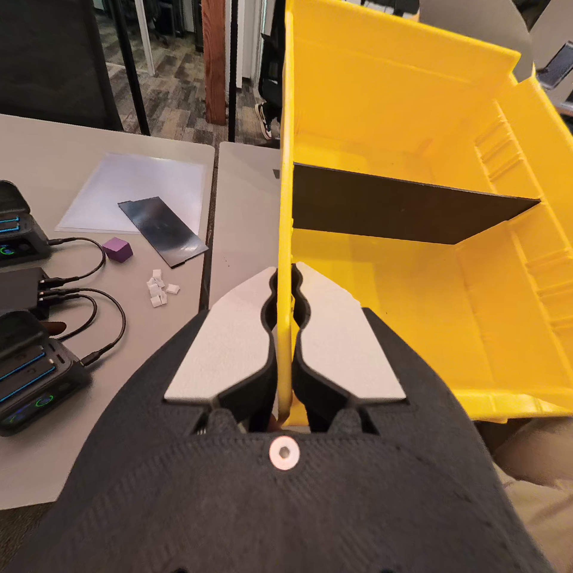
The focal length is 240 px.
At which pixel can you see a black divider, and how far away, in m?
(403, 214), 0.198 m

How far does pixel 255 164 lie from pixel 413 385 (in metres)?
0.687

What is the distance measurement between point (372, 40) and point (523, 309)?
249 millimetres

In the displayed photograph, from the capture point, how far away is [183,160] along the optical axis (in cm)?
59.7

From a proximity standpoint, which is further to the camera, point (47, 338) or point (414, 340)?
point (47, 338)

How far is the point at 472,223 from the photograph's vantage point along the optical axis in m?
0.209

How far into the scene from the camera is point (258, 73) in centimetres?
347.2

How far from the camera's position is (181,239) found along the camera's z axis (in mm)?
427

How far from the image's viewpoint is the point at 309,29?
0.630 ft

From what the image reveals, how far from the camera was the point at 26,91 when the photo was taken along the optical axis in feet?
2.404

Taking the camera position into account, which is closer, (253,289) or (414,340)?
(253,289)

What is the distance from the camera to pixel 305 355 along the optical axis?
0.075m

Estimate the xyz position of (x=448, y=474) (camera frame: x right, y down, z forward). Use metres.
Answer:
(0.033, 0.038, 0.049)

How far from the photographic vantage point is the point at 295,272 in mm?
117

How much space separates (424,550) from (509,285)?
0.761ft

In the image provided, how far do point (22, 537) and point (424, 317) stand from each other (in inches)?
38.32

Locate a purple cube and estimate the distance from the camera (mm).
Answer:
(118, 249), 357 mm

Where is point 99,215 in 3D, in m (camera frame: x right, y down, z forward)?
(-0.332, -0.126, 0.427)

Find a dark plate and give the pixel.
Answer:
(163,231)

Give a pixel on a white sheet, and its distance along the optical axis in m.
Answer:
(133, 192), 0.486 m

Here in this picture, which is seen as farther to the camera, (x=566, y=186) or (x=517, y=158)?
(x=517, y=158)

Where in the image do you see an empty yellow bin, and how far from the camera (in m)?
(403,93), 0.230 m
